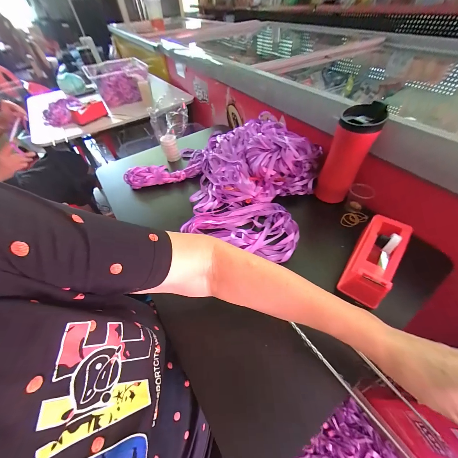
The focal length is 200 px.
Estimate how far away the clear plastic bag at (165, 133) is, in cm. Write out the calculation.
Edge pixels: (162, 96), (175, 162)
Actual size ≈ 19.7 cm
Apparent size = sqrt((175 - 162)^2 + (162 - 96)^2) = 67 px
Depth = focal length * actual size / apparent size = 200 * 19.7 / 67 = 58.8 cm
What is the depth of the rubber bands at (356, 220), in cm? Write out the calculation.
Edge pixels: (340, 223), (368, 216)
Actual size ≈ 6.5 cm
Apparent size = sqrt((368 - 340)^2 + (223 - 216)^2) = 29 px
Depth = focal length * actual size / apparent size = 200 * 6.5 / 29 = 44.8 cm
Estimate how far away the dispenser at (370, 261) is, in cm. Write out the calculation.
Edge pixels: (396, 220), (357, 303)
Actual size ≈ 15.2 cm
Apparent size = sqrt((396 - 357)^2 + (303 - 220)^2) = 92 px
Depth = focal length * actual size / apparent size = 200 * 15.2 / 92 = 33.0 cm
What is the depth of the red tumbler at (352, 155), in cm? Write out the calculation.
Edge pixels: (374, 101), (321, 201)
Actual size ≈ 24.6 cm
Apparent size = sqrt((374 - 321)^2 + (201 - 101)^2) = 113 px
Depth = focal length * actual size / apparent size = 200 * 24.6 / 113 = 43.5 cm
